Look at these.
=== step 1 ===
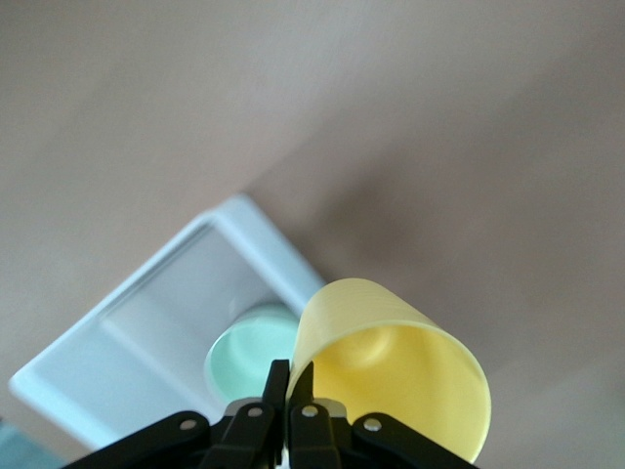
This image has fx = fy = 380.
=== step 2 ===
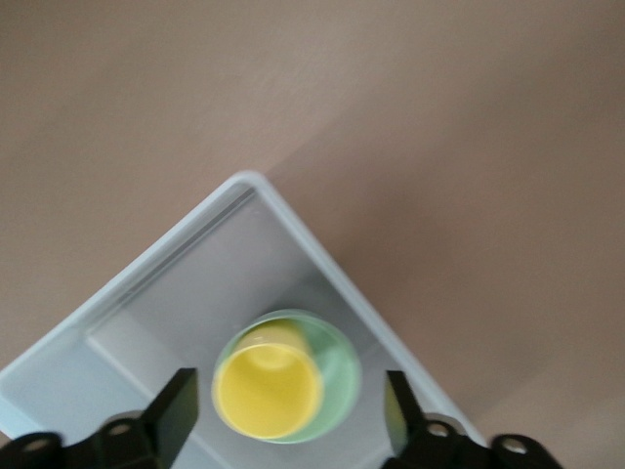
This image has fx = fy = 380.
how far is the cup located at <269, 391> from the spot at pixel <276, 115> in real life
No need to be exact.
226 mm
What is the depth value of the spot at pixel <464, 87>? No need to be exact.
326 mm
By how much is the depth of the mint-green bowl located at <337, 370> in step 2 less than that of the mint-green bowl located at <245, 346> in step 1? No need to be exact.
59 mm
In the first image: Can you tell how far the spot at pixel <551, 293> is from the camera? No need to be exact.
391 mm
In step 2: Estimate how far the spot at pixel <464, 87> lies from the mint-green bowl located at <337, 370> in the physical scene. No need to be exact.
277 mm
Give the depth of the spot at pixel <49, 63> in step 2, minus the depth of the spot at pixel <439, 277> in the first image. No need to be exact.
-86 mm
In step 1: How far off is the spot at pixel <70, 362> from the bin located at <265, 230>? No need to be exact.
262 mm
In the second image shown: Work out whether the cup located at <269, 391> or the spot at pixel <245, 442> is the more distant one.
the spot at pixel <245, 442>
